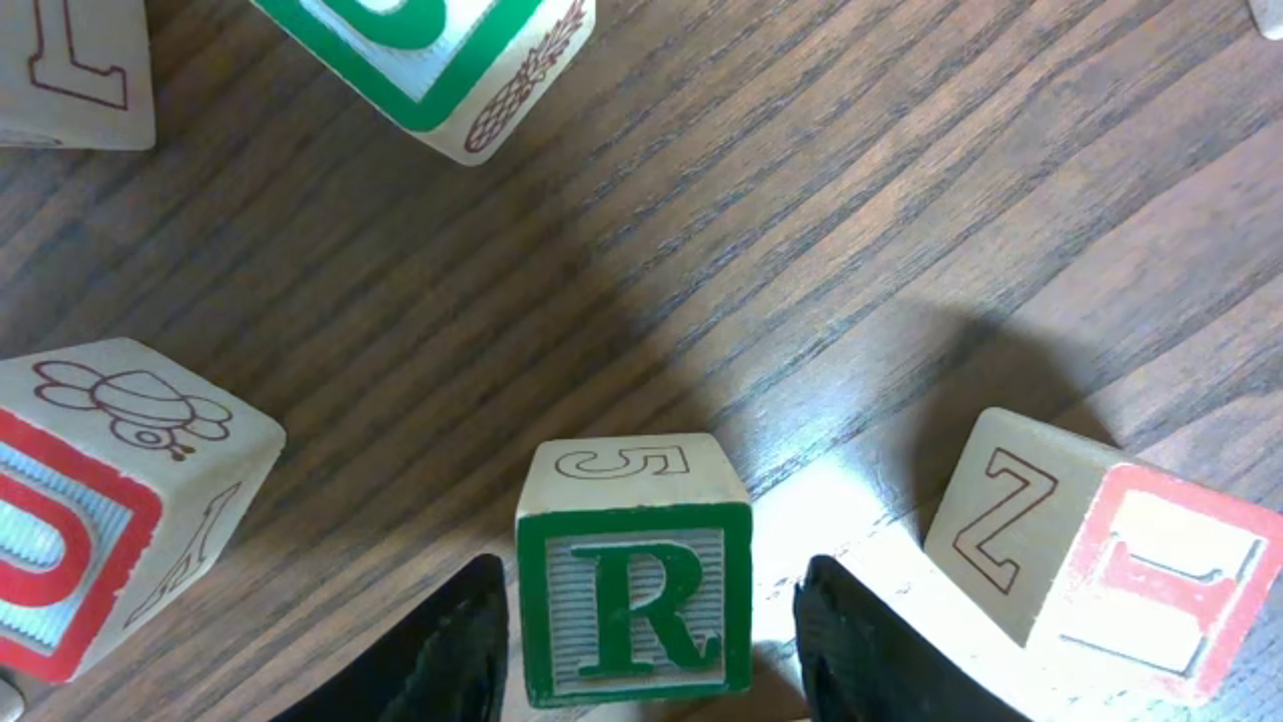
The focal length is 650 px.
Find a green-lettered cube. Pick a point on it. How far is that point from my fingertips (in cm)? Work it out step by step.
Where the fingertips would meet: pixel (639, 592), depth ~ 9.5 cm
Green-lettered cube: pixel (634, 512), depth ~ 8.0 cm
Ahead = object depth - fingertip depth = 8.0 - 9.5 = -1.5 cm
Right of the fingertips ~ 0.0 cm
Down from the fingertips ~ -1.5 cm
Straight-line distance = sqrt(ahead**2 + right**2 + down**2) = sqrt((-1.5)**2 + 0.0**2 + (-1.5)**2) = 2.1 cm
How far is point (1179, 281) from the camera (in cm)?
11.1
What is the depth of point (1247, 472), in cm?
11.9
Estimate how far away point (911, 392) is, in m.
0.111
